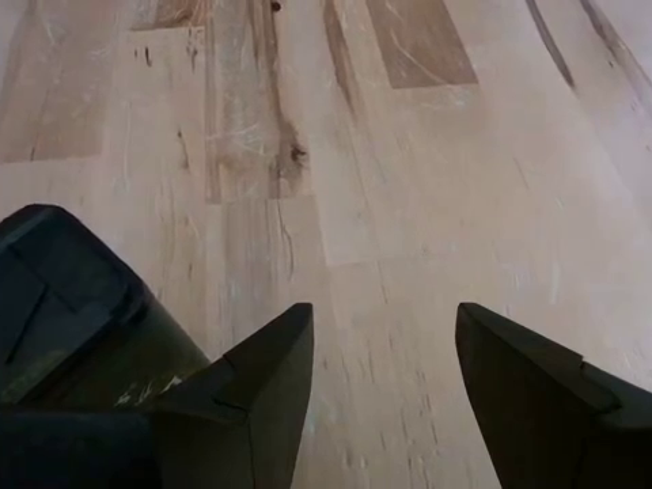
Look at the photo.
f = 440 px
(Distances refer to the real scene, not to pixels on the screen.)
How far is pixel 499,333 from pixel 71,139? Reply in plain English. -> 18.9 centimetres
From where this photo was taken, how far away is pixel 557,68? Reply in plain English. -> Roughly 22.1 centimetres from the viewpoint.
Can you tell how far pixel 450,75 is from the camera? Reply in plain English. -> Approximately 21.6 centimetres.
